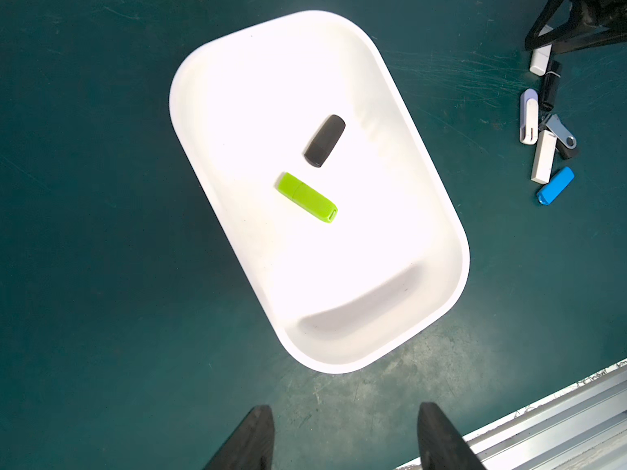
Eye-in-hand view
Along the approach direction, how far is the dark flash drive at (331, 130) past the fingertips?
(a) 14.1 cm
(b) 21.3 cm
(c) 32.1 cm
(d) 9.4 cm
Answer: b
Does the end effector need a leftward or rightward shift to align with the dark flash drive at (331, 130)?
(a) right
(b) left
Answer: b
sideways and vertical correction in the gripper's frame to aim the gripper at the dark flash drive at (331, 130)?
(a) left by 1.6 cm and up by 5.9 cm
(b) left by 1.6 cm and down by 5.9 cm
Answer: a
